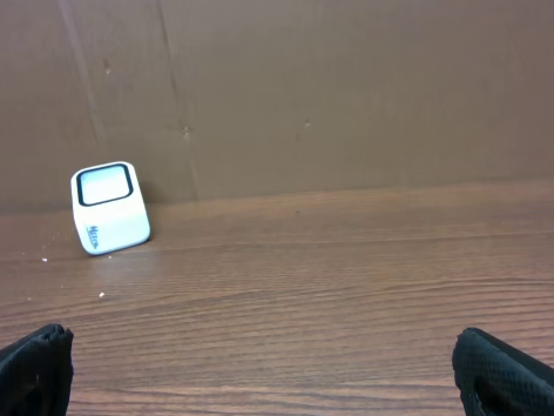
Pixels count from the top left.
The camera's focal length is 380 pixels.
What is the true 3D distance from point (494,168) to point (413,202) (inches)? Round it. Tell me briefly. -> The direct distance between point (494,168) and point (413,202) works out to 6 inches.
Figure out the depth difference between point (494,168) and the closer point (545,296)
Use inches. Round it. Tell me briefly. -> Point (494,168) is farther from the camera than point (545,296) by 9 inches.
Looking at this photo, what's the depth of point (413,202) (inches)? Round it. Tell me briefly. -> From the viewpoint of this photo, point (413,202) is 22 inches away.
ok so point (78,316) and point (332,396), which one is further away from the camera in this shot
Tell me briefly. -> Of point (78,316) and point (332,396), the one farther from the camera is point (78,316).
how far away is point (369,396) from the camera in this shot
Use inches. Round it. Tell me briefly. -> From the lens, point (369,396) is about 11 inches away.
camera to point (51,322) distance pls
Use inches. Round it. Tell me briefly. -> Along the camera's viewing axis, point (51,322) is 15 inches out.
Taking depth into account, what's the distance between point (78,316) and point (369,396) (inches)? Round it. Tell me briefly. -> The direct distance between point (78,316) and point (369,396) works out to 12 inches.
